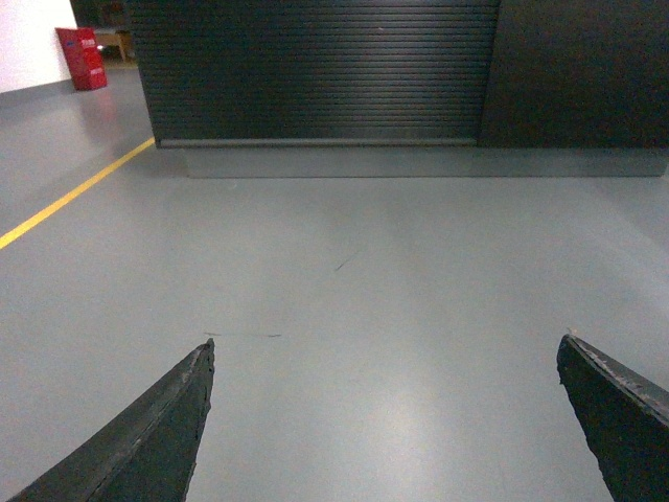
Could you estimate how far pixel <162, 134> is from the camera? It's 179 cm away.
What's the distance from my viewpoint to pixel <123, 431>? 7 cm or so.
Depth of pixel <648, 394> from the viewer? 8 cm, roughly.
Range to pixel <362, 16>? Approximately 153 cm.
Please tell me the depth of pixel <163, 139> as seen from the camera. The depth is 181 cm.
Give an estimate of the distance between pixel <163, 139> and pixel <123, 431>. I'd say 197 cm.
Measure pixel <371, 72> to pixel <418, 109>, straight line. It's about 24 cm.
